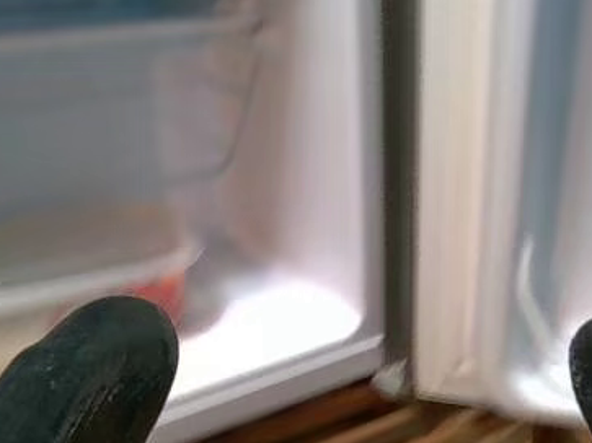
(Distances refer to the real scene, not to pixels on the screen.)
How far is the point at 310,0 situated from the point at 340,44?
0.037m

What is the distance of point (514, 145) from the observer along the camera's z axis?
0.268 meters

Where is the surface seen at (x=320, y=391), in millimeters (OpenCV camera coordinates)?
(16, 112, 426)

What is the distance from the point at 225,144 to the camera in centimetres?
55.1

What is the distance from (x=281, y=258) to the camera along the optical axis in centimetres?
51.3

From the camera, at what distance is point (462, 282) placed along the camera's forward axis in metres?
0.346

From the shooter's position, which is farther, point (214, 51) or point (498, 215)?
point (214, 51)

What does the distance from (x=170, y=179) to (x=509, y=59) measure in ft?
1.107

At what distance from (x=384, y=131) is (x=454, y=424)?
18.9cm

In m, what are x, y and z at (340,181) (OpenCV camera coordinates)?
(0.028, -0.024, 0.417)

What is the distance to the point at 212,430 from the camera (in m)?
0.391

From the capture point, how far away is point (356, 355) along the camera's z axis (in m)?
0.428

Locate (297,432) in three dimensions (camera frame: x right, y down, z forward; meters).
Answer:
(0.001, 0.136, 0.417)

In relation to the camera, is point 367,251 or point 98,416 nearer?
point 98,416

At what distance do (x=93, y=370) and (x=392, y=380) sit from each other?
37.3 centimetres

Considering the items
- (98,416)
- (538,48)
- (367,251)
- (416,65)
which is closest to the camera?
(98,416)

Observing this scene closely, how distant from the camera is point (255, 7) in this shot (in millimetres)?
456

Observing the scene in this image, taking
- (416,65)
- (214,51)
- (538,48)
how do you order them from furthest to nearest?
(214,51) → (416,65) → (538,48)

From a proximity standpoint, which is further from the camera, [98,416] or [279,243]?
[279,243]

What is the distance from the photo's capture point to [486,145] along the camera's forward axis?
302 millimetres

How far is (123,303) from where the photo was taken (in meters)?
0.092

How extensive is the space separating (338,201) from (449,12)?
5.88 inches

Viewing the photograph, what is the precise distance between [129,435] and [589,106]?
0.282 m
